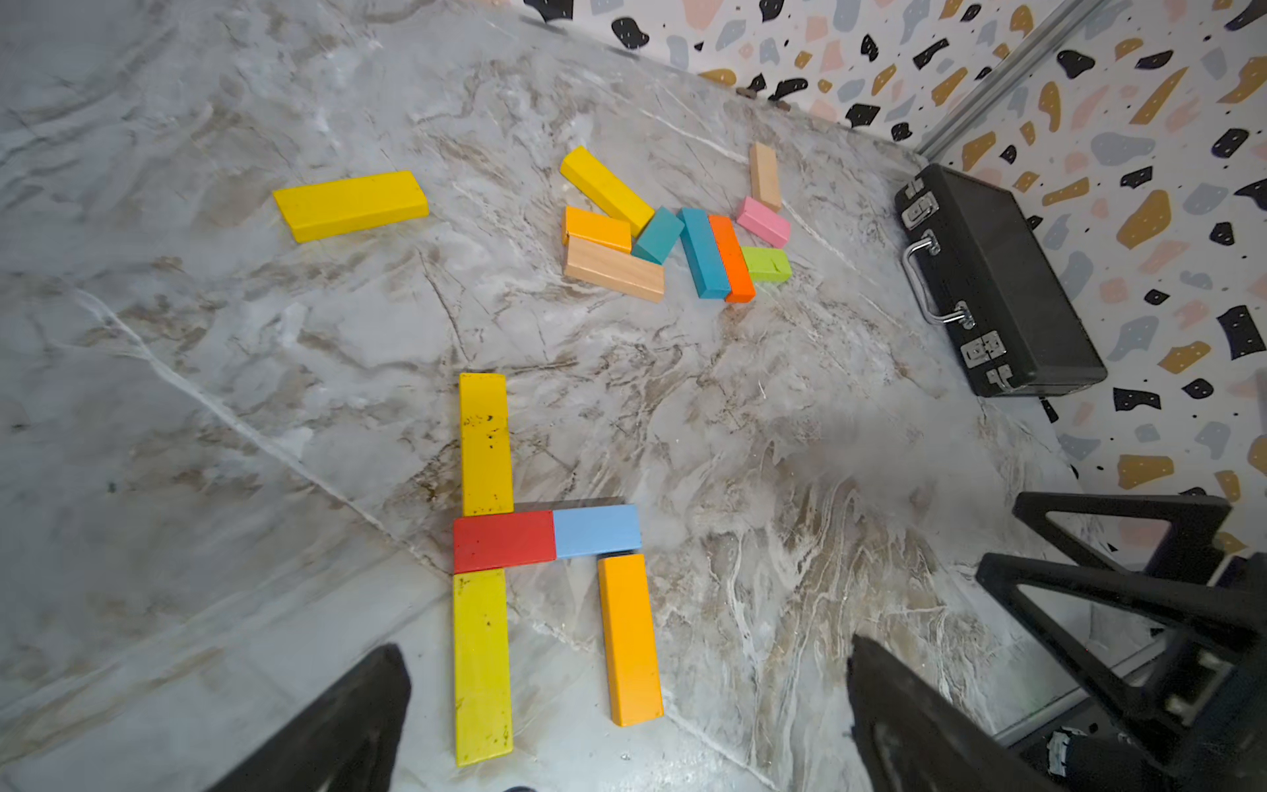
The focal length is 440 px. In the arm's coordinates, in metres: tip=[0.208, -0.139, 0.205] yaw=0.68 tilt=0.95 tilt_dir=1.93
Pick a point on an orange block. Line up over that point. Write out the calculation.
Orange block: at (628, 638)
Spot straight below the gripper: (494, 636)
Offset right in the image ≈ 0.081 m
Offset up in the image ≈ -0.002 m
Image right, in the arm's axes = (cos(yaw), sin(yaw)) = (cos(0.68), sin(0.68)) = (0.778, 0.629)
Image up, in the arm's axes = (-sin(yaw), cos(yaw)) = (-0.629, 0.778)
Move = offset right × image right + offset up × image up = 0.081 × (0.778, 0.629) + (-0.002) × (-0.629, 0.778) = (0.064, 0.049) m
Target = tip + move = (0.208, -0.139) + (0.064, 0.049) = (0.272, -0.090) m
Length of the move = √(0.064² + 0.049²) = 0.081 m
Already lined up (within 0.02 m)? 0.081 ≥ 0.02, so no
